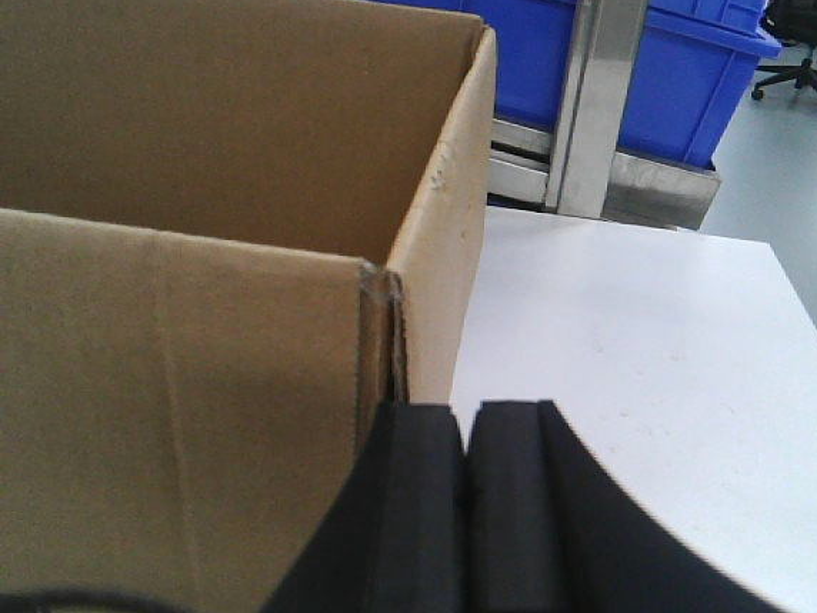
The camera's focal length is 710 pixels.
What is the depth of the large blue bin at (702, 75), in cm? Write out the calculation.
Real size ≈ 15.1 cm
Opposite edges: (682, 161), (715, 26)
Apparent size = √((715 - 682)² + (161 - 26)²) = 139 px
Distance = focal length × real size / apparent size = 710 × 15.1 / 139 = 77.1 cm
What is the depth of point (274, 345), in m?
0.169
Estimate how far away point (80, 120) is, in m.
0.449
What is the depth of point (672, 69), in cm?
76.1
